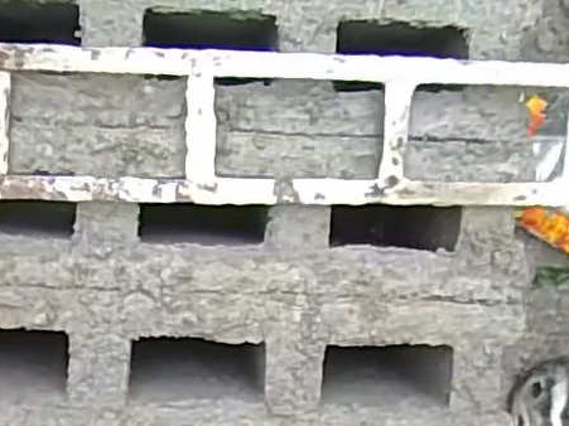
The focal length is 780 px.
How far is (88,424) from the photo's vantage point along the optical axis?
459 millimetres

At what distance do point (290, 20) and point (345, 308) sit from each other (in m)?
0.17

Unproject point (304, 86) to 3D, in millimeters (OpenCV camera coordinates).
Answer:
(12, -76, 466)

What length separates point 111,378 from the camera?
458 millimetres

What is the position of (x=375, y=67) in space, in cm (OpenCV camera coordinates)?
(5.2, -8.4, 45.0)

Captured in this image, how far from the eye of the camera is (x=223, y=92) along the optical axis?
458 mm

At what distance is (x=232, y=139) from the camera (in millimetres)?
462

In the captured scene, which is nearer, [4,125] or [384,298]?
[4,125]

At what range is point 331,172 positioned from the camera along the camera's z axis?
18.53 inches

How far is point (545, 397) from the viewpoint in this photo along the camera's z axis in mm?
714

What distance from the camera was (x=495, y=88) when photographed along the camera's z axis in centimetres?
47.7

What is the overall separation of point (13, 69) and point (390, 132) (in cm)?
21.8

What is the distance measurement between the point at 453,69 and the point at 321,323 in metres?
0.17

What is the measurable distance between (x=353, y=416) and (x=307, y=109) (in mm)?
192

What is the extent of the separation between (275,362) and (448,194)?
5.72 inches

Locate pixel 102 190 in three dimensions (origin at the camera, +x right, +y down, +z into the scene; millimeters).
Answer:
(-103, -13, 441)

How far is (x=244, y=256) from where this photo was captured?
1.538ft

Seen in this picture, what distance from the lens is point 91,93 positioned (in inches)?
17.75

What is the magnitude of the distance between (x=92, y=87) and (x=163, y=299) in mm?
130
